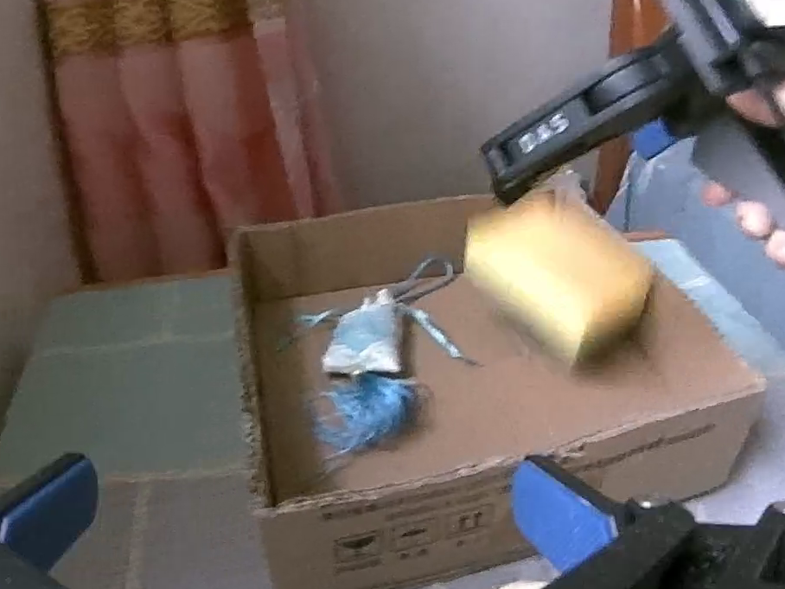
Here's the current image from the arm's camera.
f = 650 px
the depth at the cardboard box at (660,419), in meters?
0.248 m
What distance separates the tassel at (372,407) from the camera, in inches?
13.5 in
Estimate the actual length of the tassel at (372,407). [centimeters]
6.1 cm
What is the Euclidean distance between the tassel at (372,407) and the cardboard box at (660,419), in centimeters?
15.2 cm
